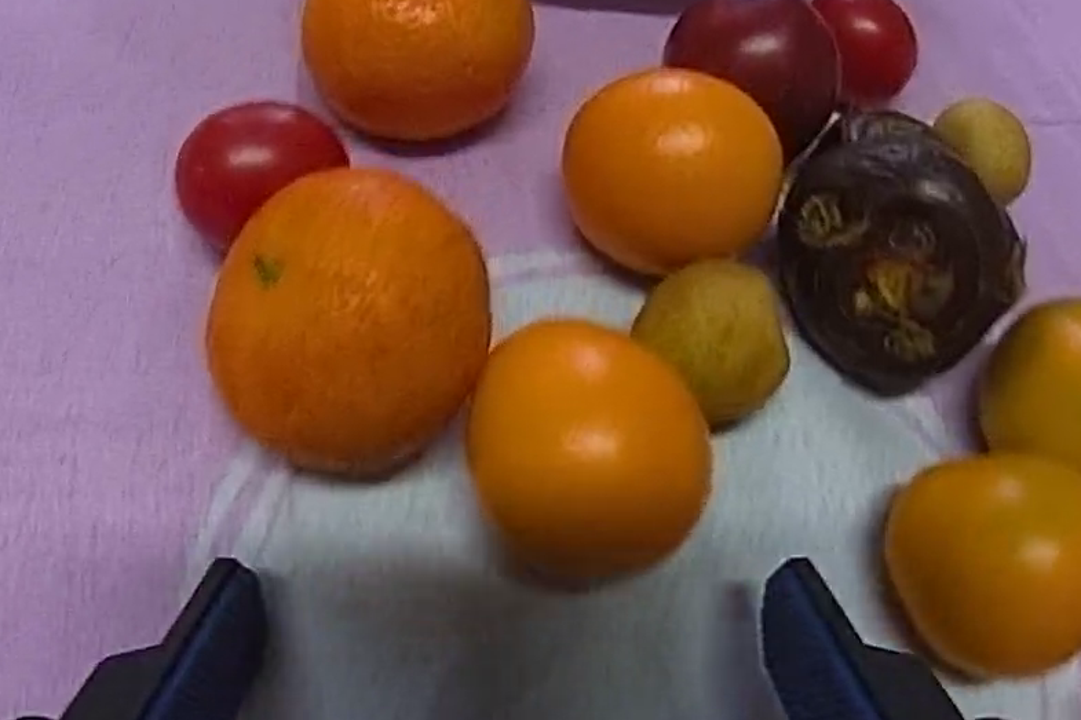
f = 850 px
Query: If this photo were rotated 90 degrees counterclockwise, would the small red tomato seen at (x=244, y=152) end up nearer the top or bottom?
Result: bottom
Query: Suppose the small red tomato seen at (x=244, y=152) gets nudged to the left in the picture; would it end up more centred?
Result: no
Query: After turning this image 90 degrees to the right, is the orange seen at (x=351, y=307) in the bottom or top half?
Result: top
